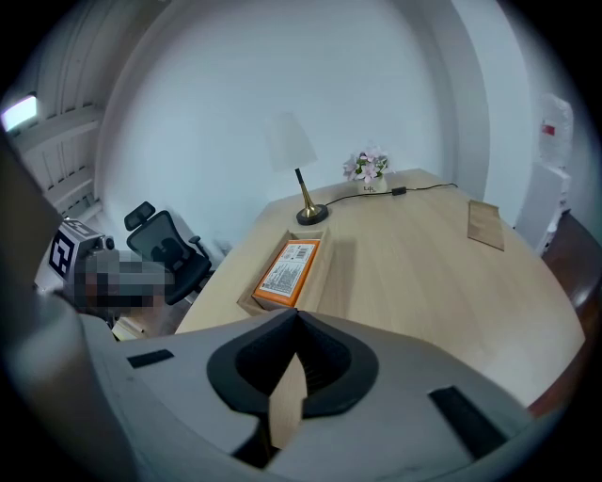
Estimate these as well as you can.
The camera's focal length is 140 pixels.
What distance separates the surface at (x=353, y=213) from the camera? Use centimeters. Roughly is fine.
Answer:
49 centimeters
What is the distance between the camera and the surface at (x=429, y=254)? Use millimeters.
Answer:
247 millimeters
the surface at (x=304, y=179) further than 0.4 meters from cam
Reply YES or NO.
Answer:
YES
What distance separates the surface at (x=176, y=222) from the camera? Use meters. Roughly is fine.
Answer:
1.38 meters
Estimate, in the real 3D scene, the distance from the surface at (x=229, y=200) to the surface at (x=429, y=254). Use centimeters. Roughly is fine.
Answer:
122 centimeters
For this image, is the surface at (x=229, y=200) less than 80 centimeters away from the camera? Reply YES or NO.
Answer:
NO
